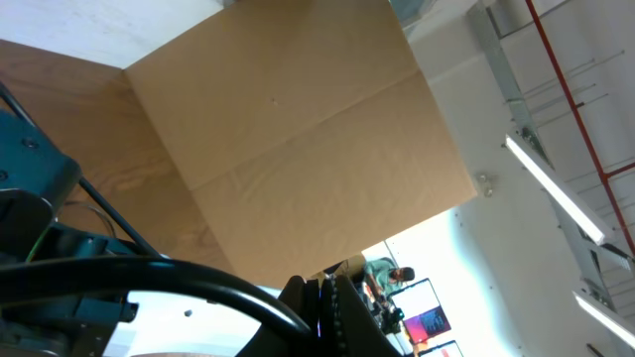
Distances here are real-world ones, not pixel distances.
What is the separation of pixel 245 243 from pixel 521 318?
12.194ft

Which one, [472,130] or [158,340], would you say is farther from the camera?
[472,130]

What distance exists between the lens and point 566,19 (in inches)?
103.77

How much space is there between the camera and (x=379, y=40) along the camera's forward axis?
34.75 inches

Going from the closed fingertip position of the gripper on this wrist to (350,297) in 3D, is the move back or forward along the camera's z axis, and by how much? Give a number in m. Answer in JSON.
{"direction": "back", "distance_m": 0.018}

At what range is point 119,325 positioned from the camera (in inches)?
8.15

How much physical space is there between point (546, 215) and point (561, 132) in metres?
0.916

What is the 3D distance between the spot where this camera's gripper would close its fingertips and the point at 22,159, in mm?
167

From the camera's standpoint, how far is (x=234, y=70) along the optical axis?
36.32 inches

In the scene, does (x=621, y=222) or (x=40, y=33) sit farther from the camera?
(x=621, y=222)

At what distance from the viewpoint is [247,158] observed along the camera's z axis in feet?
3.167

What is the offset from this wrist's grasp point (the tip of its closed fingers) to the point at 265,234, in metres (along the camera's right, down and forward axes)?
(-0.169, 0.138, 0.906)

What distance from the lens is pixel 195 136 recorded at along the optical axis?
0.964 meters

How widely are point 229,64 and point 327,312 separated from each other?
0.955 meters

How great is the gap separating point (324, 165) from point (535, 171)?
8.466 feet

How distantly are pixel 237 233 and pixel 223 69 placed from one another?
49.1cm

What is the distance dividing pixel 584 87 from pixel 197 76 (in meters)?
3.216

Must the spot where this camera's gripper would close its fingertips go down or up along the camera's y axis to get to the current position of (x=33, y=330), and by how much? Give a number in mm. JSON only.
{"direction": "down", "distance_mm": 54}

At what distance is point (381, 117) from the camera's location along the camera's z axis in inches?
36.36

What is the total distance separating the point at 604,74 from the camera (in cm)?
268.8

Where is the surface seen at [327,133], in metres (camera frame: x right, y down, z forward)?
(0.022, -0.133, 0.939)

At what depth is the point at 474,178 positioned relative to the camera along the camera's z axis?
3.288 metres

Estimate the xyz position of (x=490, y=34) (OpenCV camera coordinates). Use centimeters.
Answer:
(150.5, -128.1, 282.4)

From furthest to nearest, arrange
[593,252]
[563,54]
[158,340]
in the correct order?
[593,252]
[563,54]
[158,340]

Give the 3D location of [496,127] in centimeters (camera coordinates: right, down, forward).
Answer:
(175.3, -51.4, 318.8)

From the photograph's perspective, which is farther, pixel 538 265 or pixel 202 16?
pixel 538 265

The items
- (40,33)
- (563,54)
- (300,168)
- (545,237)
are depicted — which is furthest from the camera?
(545,237)
